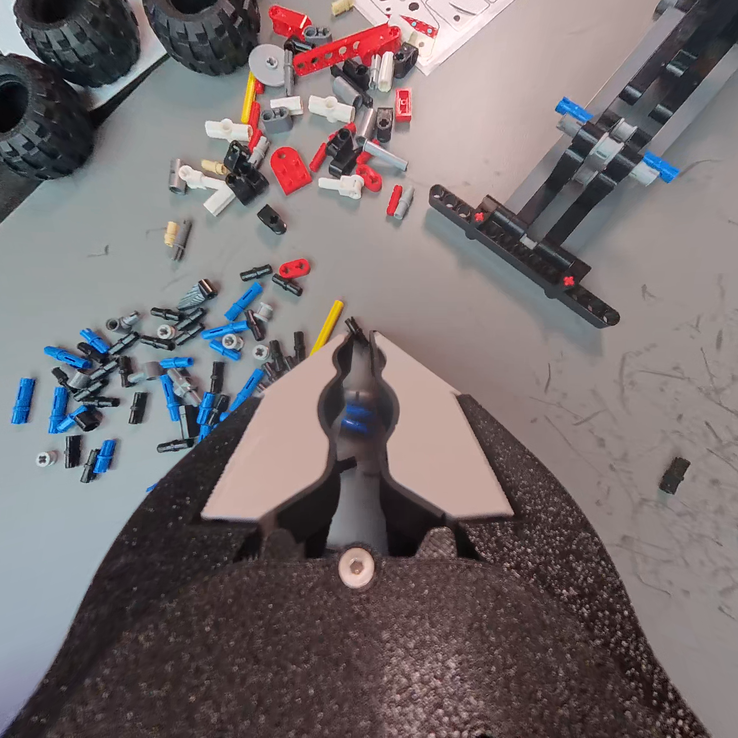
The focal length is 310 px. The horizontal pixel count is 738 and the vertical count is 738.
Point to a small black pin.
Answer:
(356,330)

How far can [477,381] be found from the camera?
148 mm

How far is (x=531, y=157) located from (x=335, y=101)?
4.14 inches

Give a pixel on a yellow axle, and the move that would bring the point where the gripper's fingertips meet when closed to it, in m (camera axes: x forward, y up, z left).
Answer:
(328, 325), offset (0.000, 0.007, 0.020)

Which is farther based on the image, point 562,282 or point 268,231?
point 268,231

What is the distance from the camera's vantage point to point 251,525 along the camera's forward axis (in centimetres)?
6.2

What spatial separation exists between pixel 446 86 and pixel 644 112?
98mm

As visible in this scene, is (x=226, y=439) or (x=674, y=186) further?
(x=674, y=186)

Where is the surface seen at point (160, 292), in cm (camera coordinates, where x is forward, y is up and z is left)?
(16.6, 4.1, 11.1)

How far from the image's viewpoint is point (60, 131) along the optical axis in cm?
15.6

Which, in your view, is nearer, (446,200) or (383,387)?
(383,387)

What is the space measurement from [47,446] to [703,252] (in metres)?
0.338

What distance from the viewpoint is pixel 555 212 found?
0.152 metres

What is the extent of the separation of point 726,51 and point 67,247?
0.331 m

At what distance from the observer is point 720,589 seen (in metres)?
0.131

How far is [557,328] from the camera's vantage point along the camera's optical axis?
14.8 centimetres

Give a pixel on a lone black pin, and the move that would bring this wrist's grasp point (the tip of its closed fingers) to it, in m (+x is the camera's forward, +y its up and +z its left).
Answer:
(674,475), offset (-0.019, -0.060, -0.132)

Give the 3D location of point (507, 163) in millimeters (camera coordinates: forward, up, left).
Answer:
(158, 105, -71)

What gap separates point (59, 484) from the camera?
15.8 centimetres

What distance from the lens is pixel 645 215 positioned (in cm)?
15.0
